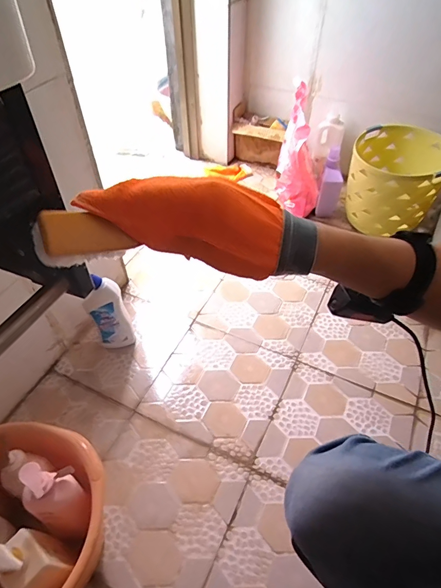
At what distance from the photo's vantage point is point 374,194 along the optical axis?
3.912 feet

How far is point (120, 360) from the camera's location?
101.1cm

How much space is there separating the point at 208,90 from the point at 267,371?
1073 mm

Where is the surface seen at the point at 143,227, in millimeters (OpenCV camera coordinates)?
(-59, -51, 299)

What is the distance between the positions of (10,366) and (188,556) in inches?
23.30

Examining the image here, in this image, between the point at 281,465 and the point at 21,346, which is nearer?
the point at 281,465

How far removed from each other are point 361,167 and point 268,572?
1079 mm

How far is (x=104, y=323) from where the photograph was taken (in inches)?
37.44

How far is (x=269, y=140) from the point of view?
151.8 centimetres

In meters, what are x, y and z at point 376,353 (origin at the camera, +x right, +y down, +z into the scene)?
(0.421, 0.163, 1.029)

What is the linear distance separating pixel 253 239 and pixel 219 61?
132.5cm

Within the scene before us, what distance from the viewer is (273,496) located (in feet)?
2.588

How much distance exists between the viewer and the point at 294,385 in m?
0.970

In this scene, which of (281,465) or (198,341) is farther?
(198,341)

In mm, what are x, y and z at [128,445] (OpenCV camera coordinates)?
(-207, 343, 854)

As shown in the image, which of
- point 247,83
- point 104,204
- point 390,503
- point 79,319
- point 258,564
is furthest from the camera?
point 247,83

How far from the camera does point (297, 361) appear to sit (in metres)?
1.014

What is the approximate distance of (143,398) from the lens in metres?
0.945

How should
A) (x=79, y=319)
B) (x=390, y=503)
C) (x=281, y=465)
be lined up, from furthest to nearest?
(x=79, y=319) → (x=281, y=465) → (x=390, y=503)

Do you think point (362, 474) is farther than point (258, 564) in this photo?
No

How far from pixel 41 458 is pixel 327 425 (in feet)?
2.009

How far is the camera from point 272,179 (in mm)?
1566

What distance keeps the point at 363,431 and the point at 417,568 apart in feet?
1.880
